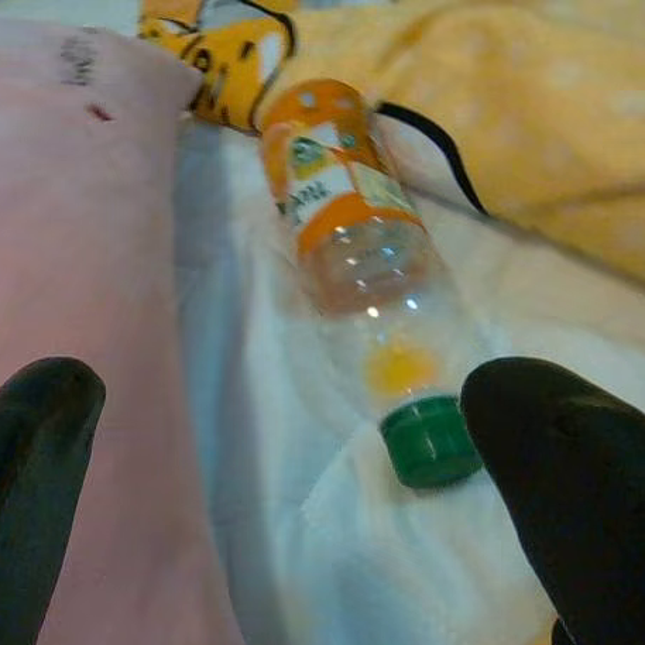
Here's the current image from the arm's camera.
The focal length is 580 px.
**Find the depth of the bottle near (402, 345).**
From the lens, the bottle near (402, 345) is about 20.9cm away.

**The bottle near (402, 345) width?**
Width-wise, the bottle near (402, 345) comes in at 5.1cm.

